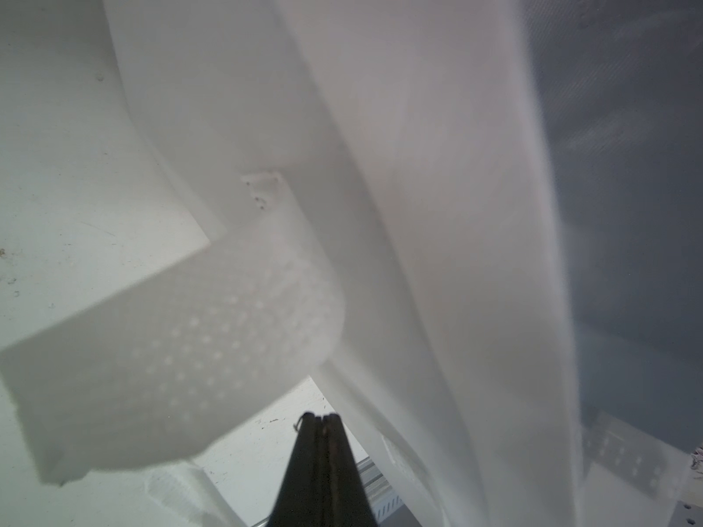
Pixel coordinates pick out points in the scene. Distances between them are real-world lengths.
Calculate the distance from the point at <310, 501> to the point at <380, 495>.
I get 51.8 cm.
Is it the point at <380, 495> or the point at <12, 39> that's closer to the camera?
The point at <12, 39> is nearer the lens.
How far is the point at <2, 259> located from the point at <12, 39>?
~12.4 cm
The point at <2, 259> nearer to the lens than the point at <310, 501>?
no
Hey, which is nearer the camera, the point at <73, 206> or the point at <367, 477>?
It's the point at <73, 206>.
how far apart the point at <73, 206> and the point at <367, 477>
The distance is about 48.1 cm.
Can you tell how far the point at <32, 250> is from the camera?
17.4 cm from the camera.
